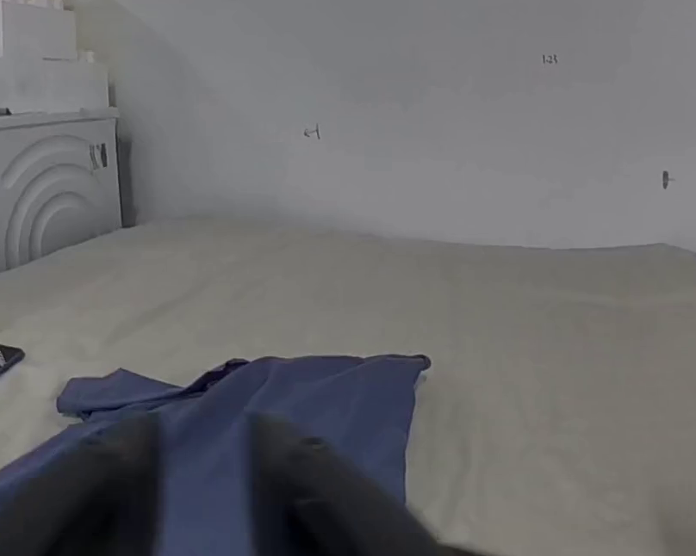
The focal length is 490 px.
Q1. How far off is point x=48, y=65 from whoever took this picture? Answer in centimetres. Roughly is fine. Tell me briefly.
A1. Point x=48, y=65 sits about 104 centimeters away.

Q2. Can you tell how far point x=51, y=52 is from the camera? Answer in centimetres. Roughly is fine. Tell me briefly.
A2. Roughly 104 centimeters from the viewpoint.

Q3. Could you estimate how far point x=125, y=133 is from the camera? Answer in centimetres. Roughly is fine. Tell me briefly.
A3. It's 145 centimeters away.

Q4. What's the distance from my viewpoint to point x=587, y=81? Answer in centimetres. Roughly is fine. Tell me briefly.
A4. Approximately 112 centimeters.

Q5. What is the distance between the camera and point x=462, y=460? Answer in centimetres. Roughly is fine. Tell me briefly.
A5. Around 46 centimeters.

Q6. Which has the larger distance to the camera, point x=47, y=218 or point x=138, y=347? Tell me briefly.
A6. The farther one is point x=47, y=218.

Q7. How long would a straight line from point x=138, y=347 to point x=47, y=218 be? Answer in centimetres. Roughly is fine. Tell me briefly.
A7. They're about 71 centimeters apart.

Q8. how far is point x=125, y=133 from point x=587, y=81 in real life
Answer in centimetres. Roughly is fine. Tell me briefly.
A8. roughly 141 centimeters

